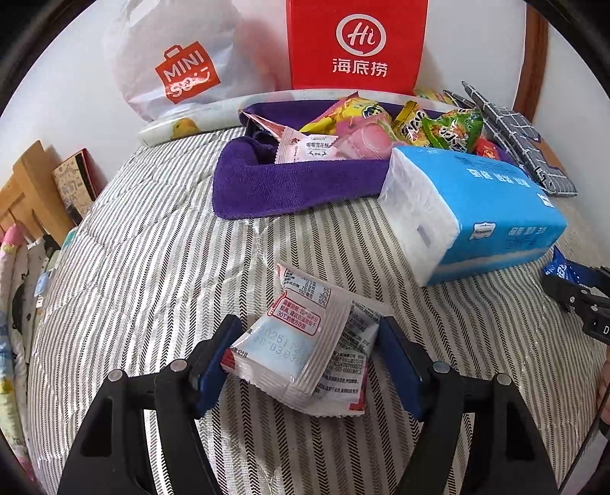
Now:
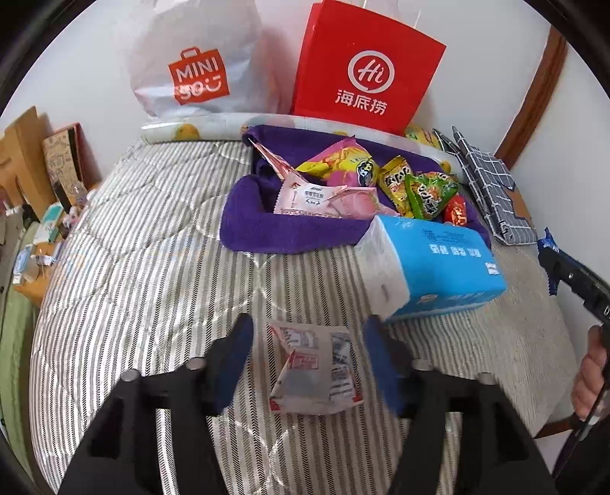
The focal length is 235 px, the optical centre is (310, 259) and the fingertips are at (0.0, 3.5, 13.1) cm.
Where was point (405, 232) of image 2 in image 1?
[433, 157]
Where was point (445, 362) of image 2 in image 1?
[515, 328]
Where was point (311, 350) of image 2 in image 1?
[321, 313]
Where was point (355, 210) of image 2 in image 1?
[367, 149]
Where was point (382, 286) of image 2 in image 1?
[418, 229]
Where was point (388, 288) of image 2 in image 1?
[427, 227]
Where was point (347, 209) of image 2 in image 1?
[358, 151]
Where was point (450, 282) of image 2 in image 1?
[505, 210]
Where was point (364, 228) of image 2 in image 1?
[383, 170]
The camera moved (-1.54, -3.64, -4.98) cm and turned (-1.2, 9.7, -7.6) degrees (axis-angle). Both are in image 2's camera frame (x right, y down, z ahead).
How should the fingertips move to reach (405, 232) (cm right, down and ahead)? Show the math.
In image 1: (433, 157)
Lens distortion: too large to triangulate
Depth ≈ 18.9 cm
Right of the camera ≈ 8.2 cm
Down from the camera ≈ -2.4 cm
Offset = (right, down, depth) − fingertips = (8.2, -2.4, 18.9) − (0.0, 3.5, 13.1) = (8.2, -5.9, 5.8) cm
Between the fingers? no
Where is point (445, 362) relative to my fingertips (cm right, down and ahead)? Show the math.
In image 1: (515, 328)
Lens distortion: large, but it has little effect on this depth
Without the rotation = (515, 328) rotated by (1.2, -9.7, 7.6) degrees = (444, 336)
Parallax in y = 336 − 362 = -26 px
Pixels from centre = 336 − 259 = 77 px
Depth = (focal length × move down − pixels from centre × move ahead) / parallax = (235 × (-3.64) − 77 × (-4.98)) / (-26) = (-855.4 − (-383.46)) / (-26) = -471.94 / (-26) = 18.2 cm
Right of the camera ≈ 12.9 cm
Down from the camera ≈ 9.9 cm
Offset = (right, down, depth) − fingertips = (12.9, 9.9, 18.2) − (0.0, 3.5, 13.1) = (12.9, 6.4, 5.1) cm
Between the fingers? no
